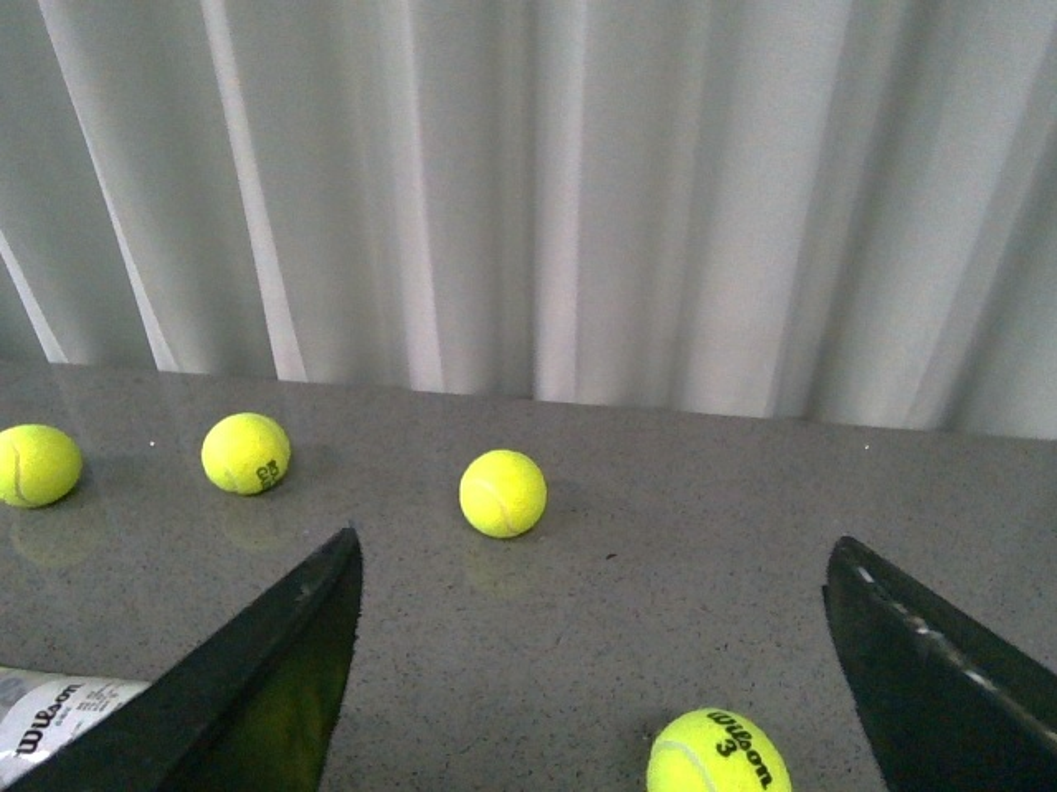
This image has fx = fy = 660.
Q: The ball @ (x=501, y=487): how wide?
(A) 18mm
(B) 35mm
(C) 9mm
(D) 67mm
A: (D) 67mm
